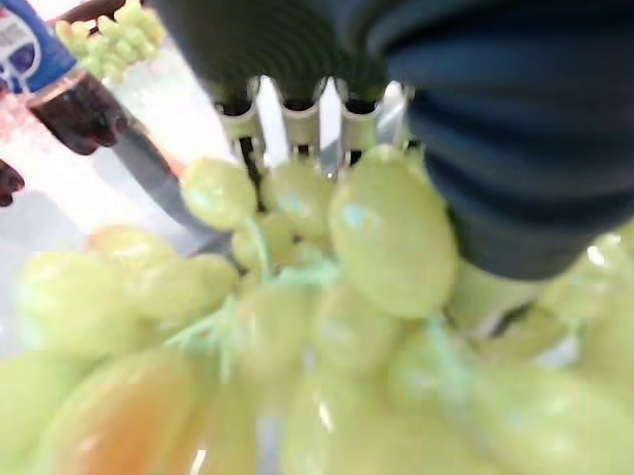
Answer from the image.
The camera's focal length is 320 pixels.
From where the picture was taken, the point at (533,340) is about 8.2 centimeters away.
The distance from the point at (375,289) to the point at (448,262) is 1.8 centimeters.
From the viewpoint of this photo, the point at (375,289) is 7.6 centimeters away.
